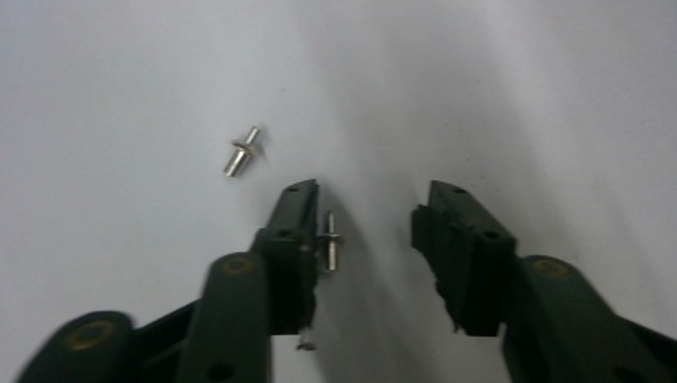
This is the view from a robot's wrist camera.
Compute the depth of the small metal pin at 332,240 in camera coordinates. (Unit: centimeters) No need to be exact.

11 centimeters

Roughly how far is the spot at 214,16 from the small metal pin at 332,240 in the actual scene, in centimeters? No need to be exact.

8 centimeters

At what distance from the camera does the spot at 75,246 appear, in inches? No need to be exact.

4 inches

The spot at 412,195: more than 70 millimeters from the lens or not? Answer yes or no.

yes

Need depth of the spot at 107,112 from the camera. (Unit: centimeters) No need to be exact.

11 centimeters

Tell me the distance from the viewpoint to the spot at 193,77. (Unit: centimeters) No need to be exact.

11 centimeters

